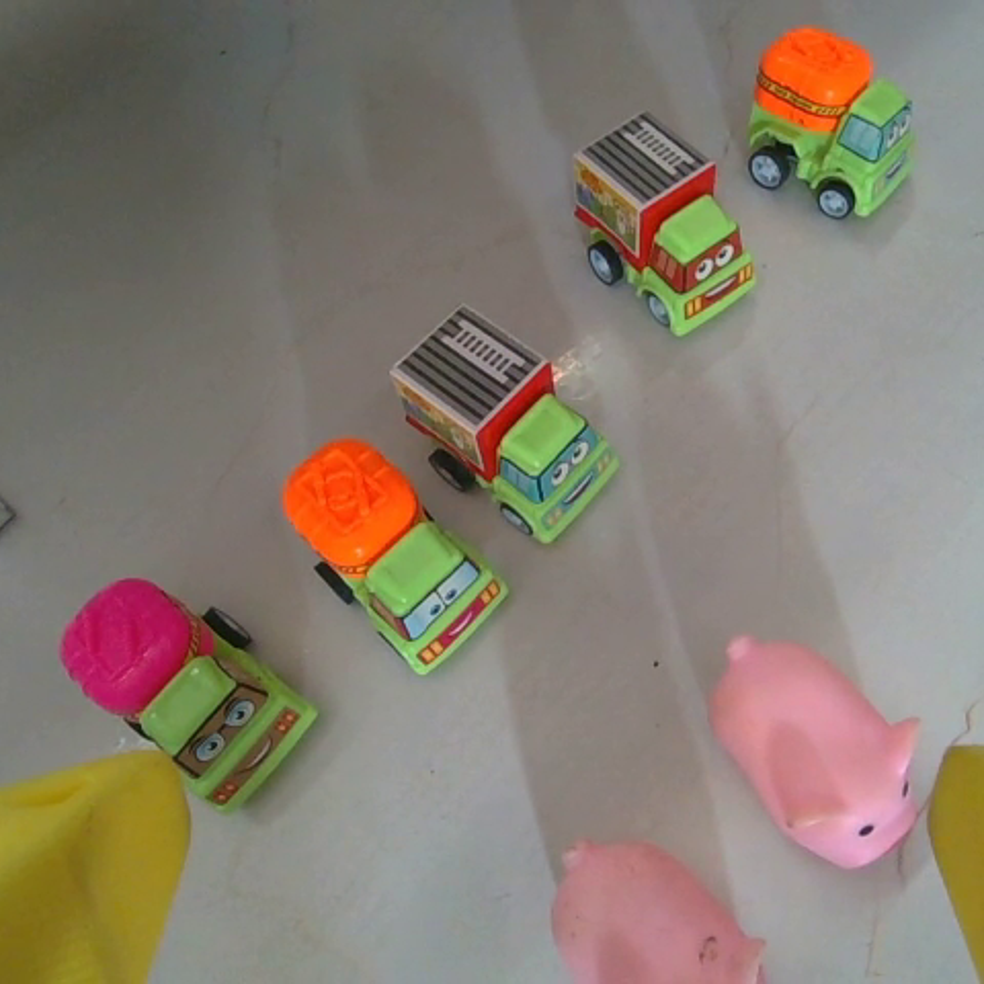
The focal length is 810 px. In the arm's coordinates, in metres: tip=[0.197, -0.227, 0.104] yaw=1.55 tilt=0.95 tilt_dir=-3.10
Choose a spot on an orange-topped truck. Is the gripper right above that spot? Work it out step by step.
Orange-topped truck: pixel (831, 124)
Going straight down, the gripper lands at: (587, 842)
Error right in the picture ≈ 0.075 m
Error up in the picture ≈ 0.184 m
Picture right, in the arm's axes = (cos(yaw), sin(yaw)) = (cos(1.55), sin(1.55)) = (0.021, 1.000)
Picture up, in the arm's axes = (-sin(yaw), cos(yaw)) = (-1.000, 0.021)
Move = error right × picture right + error up × picture up = 0.075 × (0.021, 1.000) + 0.184 × (-1.000, 0.021) = (-0.182, 0.079) m
Target = tip + move = (0.197, -0.227) + (-0.182, 0.079) = (0.015, -0.148) m
Distance to move = √((-0.182)² + 0.079²) = 0.198 m
Lined up (within 0.02 m)? 0.198 ≥ 0.02, so no
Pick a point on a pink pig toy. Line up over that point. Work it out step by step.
Pink pig toy: pixel (821, 757)
Going straight down, the gripper lands at: (587, 842)
Error right in the picture ≈ 0.046 m
Error up in the picture ≈ 0.014 m
Picture right, in the arm's axes = (cos(yaw), sin(yaw)) = (cos(1.55), sin(1.55)) = (0.021, 1.000)
Picture up, in the arm's axes = (-sin(yaw), cos(yaw)) = (-1.000, 0.021)
Move = error right × picture right + error up × picture up = 0.046 × (0.021, 1.000) + 0.014 × (-1.000, 0.021) = (-0.013, 0.046) m
Target = tip + move = (0.197, -0.227) + (-0.013, 0.046) = (0.184, -0.181) m
Distance to move = √((-0.013)² + 0.046²) = 0.048 m
Lined up before moving (within 0.02 m)? 0.048 ≥ 0.02, so no
